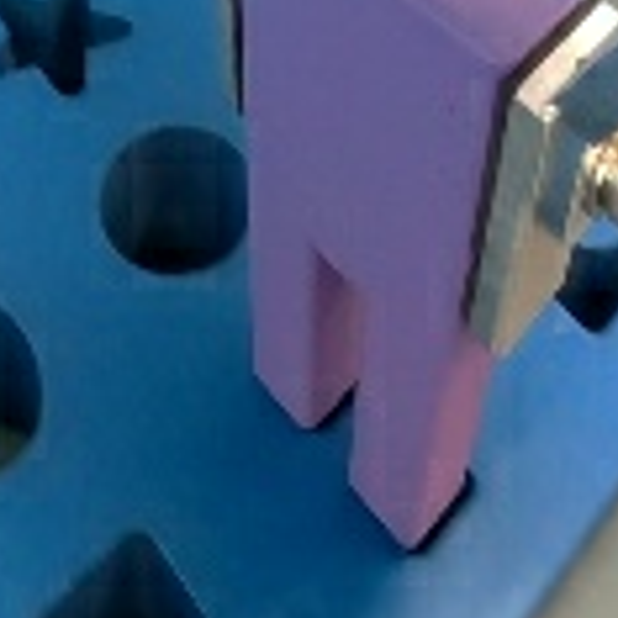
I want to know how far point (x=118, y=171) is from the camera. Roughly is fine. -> 0.24 meters, roughly.
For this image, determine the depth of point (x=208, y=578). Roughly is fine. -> Roughly 0.18 meters from the viewpoint.
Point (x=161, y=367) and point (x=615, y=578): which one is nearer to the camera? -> Point (x=161, y=367), it seems.
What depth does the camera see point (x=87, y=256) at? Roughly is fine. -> About 0.22 meters.
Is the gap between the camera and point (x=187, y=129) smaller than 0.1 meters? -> no
